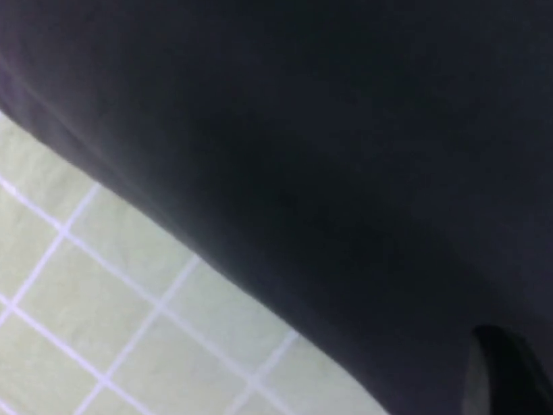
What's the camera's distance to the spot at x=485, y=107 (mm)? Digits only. 209
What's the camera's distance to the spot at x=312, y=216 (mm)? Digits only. 225
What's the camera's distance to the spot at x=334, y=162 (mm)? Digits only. 221
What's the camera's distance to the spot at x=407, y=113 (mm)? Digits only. 214
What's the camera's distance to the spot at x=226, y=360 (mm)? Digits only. 248
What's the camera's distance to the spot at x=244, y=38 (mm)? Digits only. 221
